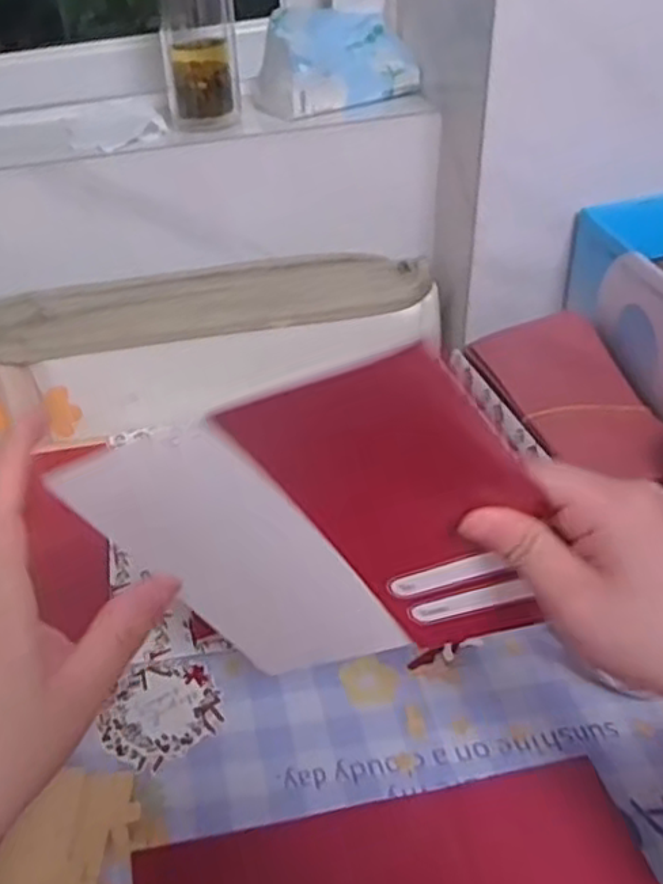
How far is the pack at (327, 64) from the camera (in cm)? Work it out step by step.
Edges: (256, 80), (420, 80)
Physical size ≈ 14.8 cm
Apparent size = 420 - 256 = 164 px
Focal length ≈ 800 px
Depth = focal length · physical size / apparent size = 800 · 14.8 / 164 = 72.2 cm
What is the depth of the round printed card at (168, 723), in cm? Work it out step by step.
Edges: (97, 721), (224, 721)
Physical size ≈ 8.0 cm
Apparent size = 224 - 97 = 127 px
Depth = focal length · physical size / apparent size = 800 · 8.0 / 127 = 50.4 cm
